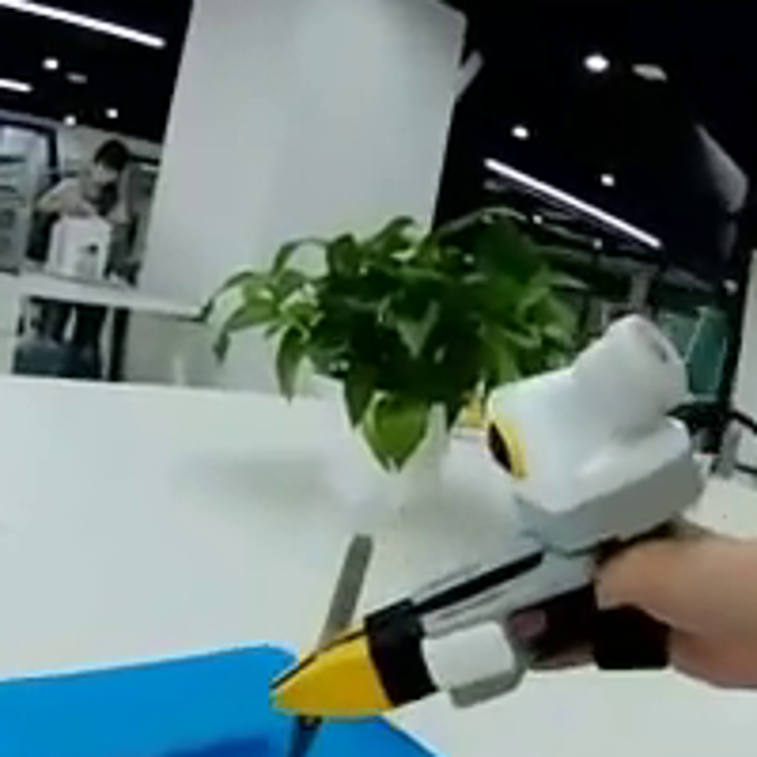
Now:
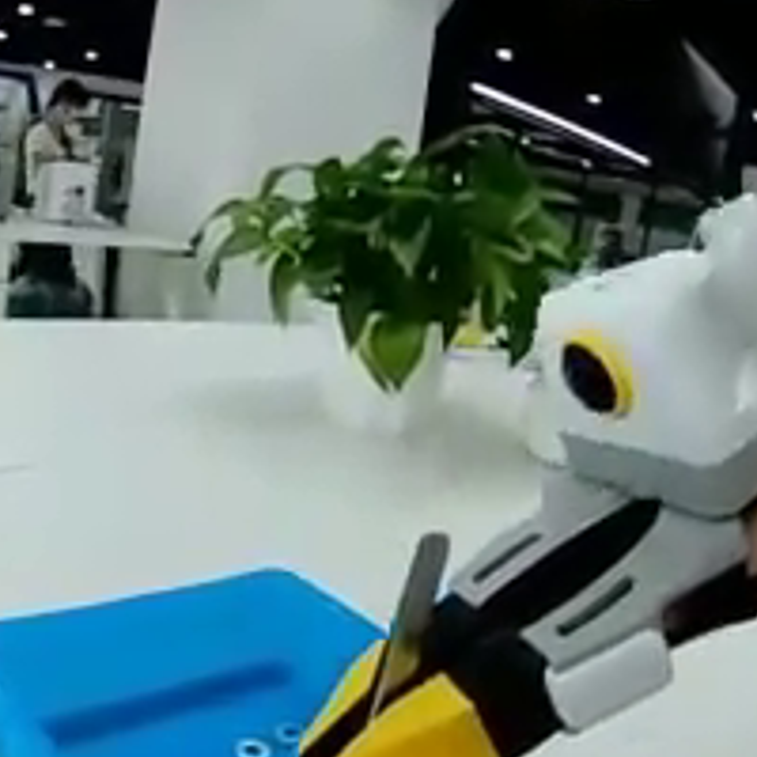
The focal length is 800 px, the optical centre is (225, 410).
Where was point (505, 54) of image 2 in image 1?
[521, 132]
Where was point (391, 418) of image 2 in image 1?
[392, 497]
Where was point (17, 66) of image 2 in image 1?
[38, 119]
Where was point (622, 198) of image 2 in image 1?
[632, 280]
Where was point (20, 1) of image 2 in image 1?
[45, 55]
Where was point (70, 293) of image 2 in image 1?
[78, 352]
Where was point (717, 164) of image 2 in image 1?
[726, 248]
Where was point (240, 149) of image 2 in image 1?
[254, 218]
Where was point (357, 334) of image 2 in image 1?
[361, 412]
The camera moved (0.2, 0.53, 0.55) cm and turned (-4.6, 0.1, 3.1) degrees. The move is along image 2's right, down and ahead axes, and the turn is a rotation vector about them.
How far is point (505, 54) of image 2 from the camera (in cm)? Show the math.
In image 1: (521, 132)
Lens distortion: too large to triangulate
Depth ~ 444.3 cm
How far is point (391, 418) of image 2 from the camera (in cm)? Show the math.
In image 1: (392, 497)
Lens distortion: small
Corrected for the turn = (392, 497) rotated by (4.6, -0.1, -3.1) degrees = (392, 423)
Parallax in y = 423 - 418 = 5 px, too small to triangulate
Depth ~ 83.5 cm
